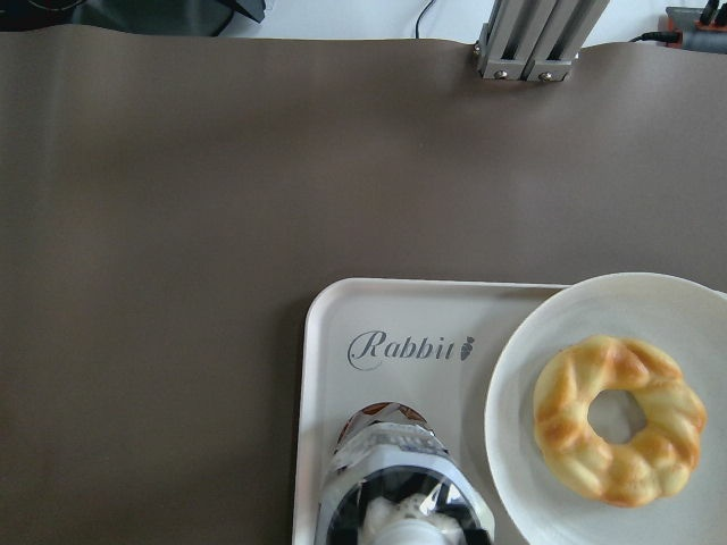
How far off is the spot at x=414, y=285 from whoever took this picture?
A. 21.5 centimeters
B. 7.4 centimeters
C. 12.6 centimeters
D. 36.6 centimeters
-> D. 36.6 centimeters
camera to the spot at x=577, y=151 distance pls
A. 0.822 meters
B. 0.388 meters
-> B. 0.388 meters
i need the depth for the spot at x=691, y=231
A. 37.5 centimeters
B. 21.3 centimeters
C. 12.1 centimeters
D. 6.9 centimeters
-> A. 37.5 centimeters
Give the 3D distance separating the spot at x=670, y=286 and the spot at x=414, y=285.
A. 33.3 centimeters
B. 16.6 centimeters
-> B. 16.6 centimeters
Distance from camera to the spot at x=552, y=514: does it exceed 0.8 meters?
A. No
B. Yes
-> A. No
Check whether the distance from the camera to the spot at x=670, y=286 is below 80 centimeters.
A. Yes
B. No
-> A. Yes
